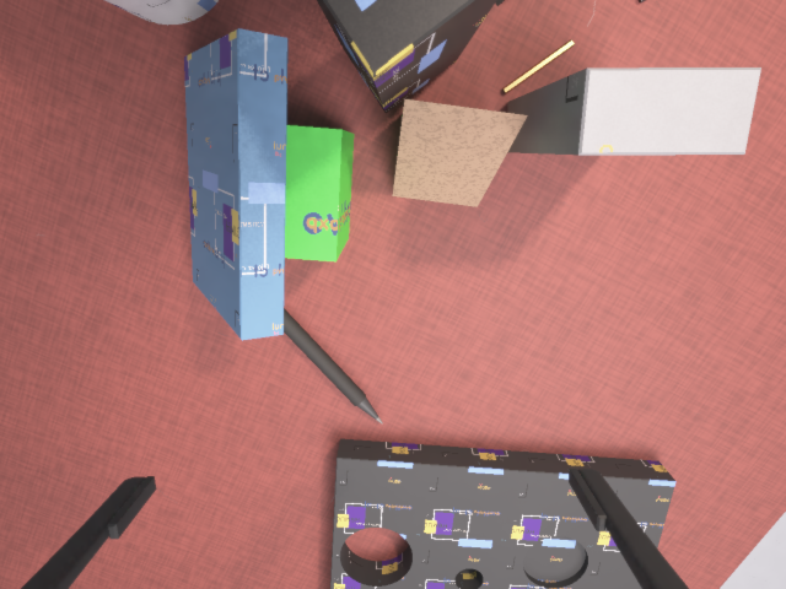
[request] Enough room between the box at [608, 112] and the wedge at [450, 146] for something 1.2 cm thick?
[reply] Nope
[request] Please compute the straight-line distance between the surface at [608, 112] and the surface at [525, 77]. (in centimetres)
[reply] 11.3
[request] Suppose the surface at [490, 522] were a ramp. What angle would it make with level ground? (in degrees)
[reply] 0
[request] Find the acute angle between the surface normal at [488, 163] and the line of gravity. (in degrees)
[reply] 60
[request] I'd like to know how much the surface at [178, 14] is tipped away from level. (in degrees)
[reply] 89
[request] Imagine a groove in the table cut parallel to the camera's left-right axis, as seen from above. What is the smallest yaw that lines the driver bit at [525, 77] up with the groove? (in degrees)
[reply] 35
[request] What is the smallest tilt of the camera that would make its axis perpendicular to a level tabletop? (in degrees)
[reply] 16
